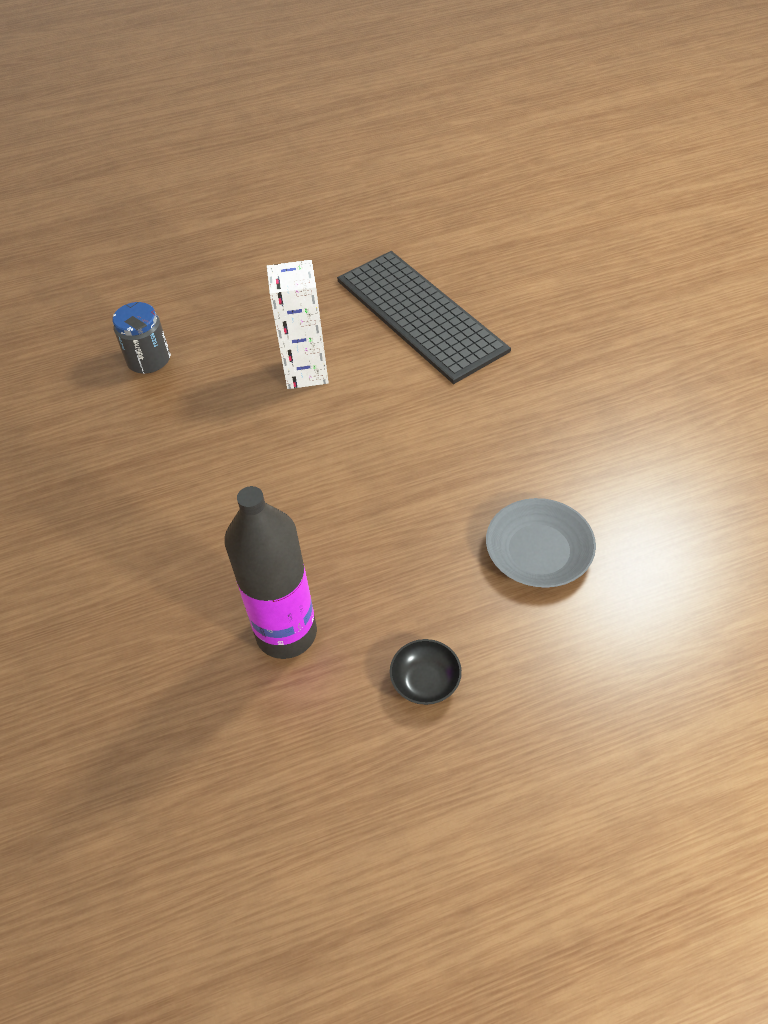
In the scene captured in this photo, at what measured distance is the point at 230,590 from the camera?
1.303 meters

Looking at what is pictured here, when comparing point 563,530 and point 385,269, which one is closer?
point 563,530

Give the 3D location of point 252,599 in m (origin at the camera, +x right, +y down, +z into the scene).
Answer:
(-0.165, 0.110, 1.114)

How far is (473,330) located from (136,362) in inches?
23.67

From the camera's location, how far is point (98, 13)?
246.5 centimetres

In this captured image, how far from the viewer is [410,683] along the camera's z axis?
1.196m

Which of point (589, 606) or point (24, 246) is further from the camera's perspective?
point (24, 246)

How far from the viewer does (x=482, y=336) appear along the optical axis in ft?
5.192

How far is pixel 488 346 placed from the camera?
1.566 m

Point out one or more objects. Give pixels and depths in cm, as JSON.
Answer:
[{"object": "bottle", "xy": [271, 576], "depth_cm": 106.7}, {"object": "jar", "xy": [141, 337], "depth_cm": 151.8}]

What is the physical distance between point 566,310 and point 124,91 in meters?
1.313

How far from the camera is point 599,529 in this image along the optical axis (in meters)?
1.340

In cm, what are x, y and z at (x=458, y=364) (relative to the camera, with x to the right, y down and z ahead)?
(13.0, -25.7, 154.4)

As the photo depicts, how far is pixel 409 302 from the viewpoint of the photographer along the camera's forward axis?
1.647 m

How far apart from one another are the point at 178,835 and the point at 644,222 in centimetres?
143.5

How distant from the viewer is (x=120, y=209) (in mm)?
1896

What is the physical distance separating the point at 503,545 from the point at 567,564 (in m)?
0.097

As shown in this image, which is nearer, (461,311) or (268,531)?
(268,531)
